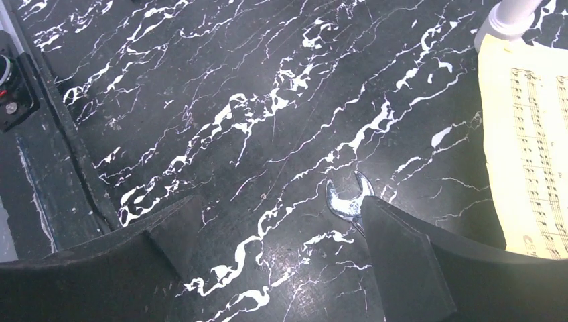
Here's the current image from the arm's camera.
**Checking: how far is the spot at [148, 241] from my camera right now?**
99 millimetres

**What's the distance to the spot at [414, 79] from the camera position?**
304 millimetres

**Not the pixel distance, the real one: how far is the spot at [47, 190] from the spot at [337, 304]?**
408 millimetres

**Less than 300 millimetres from the camera: is that where the spot at [48, 169] is? Answer yes or no.**
no

**Is it the case that the spot at [337, 304] lies farther from the camera than the spot at [280, 106]? Answer yes or no.**
no

**what's the real distance the spot at [148, 241] to the spot at [280, 106]**
258 millimetres

